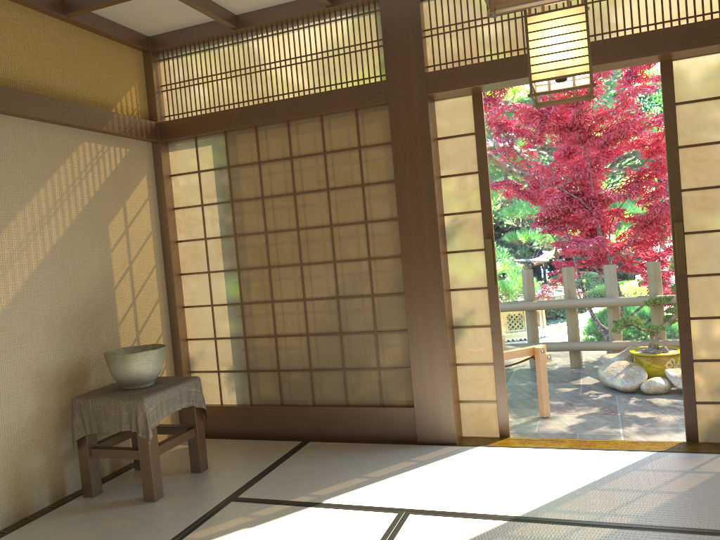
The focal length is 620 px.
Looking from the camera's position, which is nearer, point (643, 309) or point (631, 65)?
point (631, 65)

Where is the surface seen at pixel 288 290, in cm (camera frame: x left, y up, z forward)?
(51, -15, 444)

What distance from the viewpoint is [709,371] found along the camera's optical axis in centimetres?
364

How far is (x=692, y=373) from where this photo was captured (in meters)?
3.66

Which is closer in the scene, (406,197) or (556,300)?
(406,197)

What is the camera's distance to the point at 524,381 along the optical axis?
5.95 metres

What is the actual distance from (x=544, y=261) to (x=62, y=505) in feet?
25.9

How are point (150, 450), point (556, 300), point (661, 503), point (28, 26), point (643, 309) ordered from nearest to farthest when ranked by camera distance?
point (661, 503)
point (150, 450)
point (28, 26)
point (556, 300)
point (643, 309)

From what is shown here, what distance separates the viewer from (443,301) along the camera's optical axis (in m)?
3.95

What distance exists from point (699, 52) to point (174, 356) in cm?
398

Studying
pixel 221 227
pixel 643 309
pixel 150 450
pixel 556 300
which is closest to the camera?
pixel 150 450

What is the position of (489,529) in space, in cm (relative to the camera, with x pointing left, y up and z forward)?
(-58, -116, 279)

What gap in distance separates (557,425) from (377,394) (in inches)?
54.0

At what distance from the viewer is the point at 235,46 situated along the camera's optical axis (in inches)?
175

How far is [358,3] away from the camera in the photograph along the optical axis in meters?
4.06

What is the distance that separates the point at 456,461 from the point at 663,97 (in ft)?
8.01

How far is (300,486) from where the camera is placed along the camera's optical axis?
11.5 feet

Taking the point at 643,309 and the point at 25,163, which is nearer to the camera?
the point at 25,163

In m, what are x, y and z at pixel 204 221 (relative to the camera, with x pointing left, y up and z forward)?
(1.16, 0.36, 4.64)

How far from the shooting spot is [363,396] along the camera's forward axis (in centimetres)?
429

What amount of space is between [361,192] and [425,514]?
6.88 feet

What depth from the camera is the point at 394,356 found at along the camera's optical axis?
4.19 m

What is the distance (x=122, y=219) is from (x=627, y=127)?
4.68m
